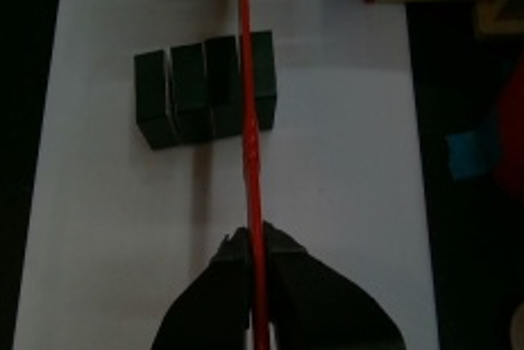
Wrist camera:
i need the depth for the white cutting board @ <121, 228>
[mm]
237 millimeters.

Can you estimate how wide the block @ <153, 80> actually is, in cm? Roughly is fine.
About 2 centimeters, judging by the image.

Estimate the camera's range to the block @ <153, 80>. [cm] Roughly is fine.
Its depth is about 22 centimeters.

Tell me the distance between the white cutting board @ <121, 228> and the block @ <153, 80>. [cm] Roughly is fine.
Roughly 8 centimeters in a straight line.

